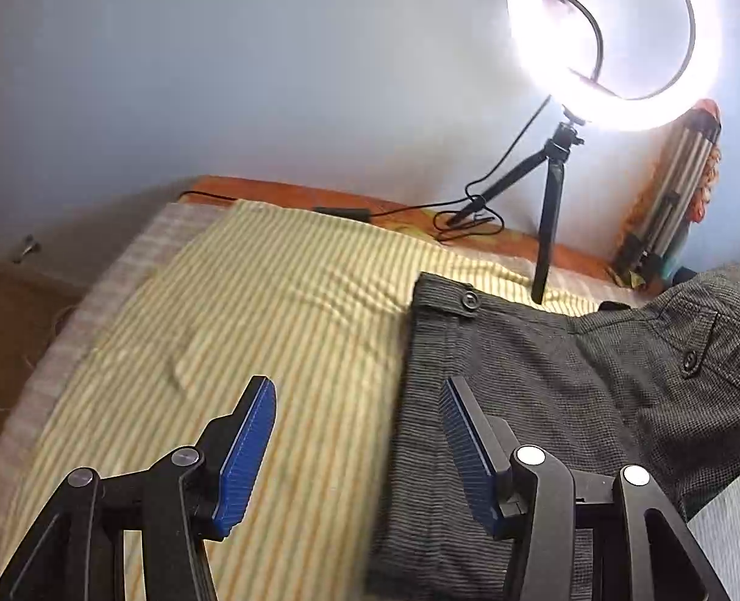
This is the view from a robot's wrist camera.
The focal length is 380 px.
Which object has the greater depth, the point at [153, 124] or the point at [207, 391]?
The point at [153, 124], I'd say.
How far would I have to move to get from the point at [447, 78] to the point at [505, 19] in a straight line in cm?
~10.5 cm
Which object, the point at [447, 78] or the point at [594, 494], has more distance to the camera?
The farther one is the point at [447, 78].
